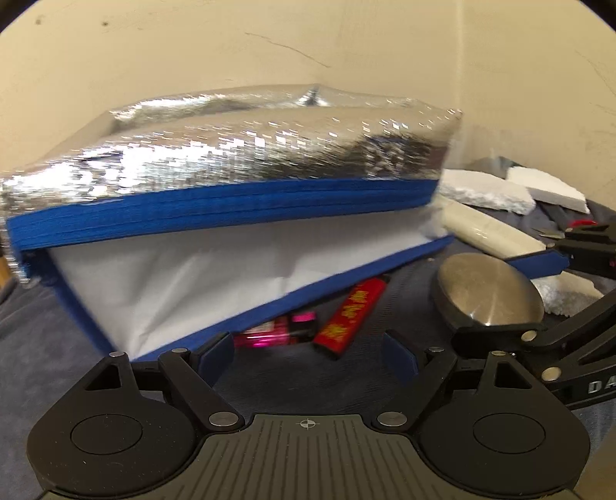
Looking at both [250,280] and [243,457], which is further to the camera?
[250,280]

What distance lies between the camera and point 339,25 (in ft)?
0.945

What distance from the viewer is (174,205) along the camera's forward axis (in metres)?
0.100

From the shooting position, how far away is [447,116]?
14.0cm

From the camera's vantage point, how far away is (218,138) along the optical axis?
0.332 feet

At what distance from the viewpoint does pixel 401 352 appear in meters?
0.111

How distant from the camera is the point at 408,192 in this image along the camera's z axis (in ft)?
0.483

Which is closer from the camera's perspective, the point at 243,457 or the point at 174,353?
the point at 243,457

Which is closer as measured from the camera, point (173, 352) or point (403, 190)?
point (173, 352)

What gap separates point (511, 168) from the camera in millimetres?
305

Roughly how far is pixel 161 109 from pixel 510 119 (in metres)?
0.498

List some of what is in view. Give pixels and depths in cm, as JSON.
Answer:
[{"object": "pink lighter", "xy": [270, 333], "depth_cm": 16.8}, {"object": "red lighter", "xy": [350, 315], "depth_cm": 17.4}, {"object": "round metal disc", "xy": [489, 292], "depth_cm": 14.4}]

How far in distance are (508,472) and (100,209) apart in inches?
5.76

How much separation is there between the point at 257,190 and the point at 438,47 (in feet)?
1.540

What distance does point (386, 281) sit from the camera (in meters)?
0.197

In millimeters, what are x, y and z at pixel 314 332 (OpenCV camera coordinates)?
(4, 40, 169)

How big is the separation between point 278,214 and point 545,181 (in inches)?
14.08

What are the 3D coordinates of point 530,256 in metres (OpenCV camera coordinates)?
(0.153, -0.006, 0.154)
